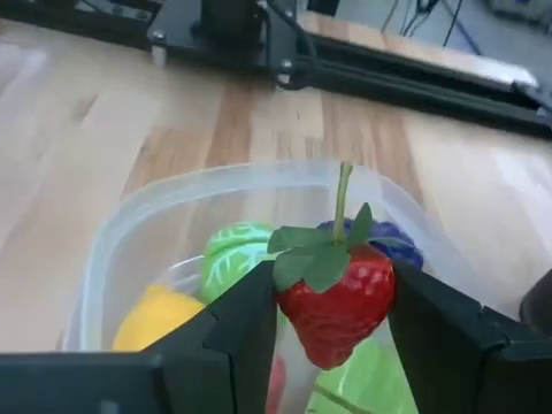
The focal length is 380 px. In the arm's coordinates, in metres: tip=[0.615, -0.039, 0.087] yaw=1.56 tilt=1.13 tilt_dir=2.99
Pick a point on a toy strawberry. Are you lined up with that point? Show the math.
Toy strawberry: pixel (334, 274)
Spot straight below the gripper: (332, 272)
Gap right in the image ≈ -0.006 m
Gap up in the image ≈ -0.011 m
Image right, in the arm's axes = (cos(yaw), sin(yaw)) = (cos(1.56), sin(1.56)) = (0.011, 1.000)
Image up, in the arm's axes = (-sin(yaw), cos(yaw)) = (-1.000, 0.011)
Move = gap right × image right + gap up × image up = -0.006 × (0.011, 1.000) + (-0.011) × (-1.000, 0.011) = (0.011, -0.006) m
New position = tip + move = (0.615, -0.039) + (0.011, -0.006) = (0.626, -0.045) m
Length of the move = √(0.011² + (-0.006)²) = 0.013 m
Lined up (within 0.02 m)? 0.013 < 0.02, so yes
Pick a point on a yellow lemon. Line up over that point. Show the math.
Yellow lemon: pixel (168, 308)
Spot straight below the gripper: (332, 272)
Gap right in the image ≈ -0.047 m
Gap up in the image ≈ 0.007 m (measured in the arm's xy plane; from this camera angle, the point appears below the landing spot)
Image right, in the arm's axes = (cos(yaw), sin(yaw)) = (cos(1.56), sin(1.56)) = (0.011, 1.000)
Image up, in the arm's axes = (-sin(yaw), cos(yaw)) = (-1.000, 0.011)
Move = gap right × image right + gap up × image up = -0.047 × (0.011, 1.000) + 0.007 × (-1.000, 0.011) = (-0.008, -0.047) m
New position = tip + move = (0.615, -0.039) + (-0.008, -0.047) = (0.607, -0.086) m
Length of the move = √((-0.008)² + (-0.047)²) = 0.048 m
Lined up already (within 0.02 m)? 0.048 ≥ 0.02, so no
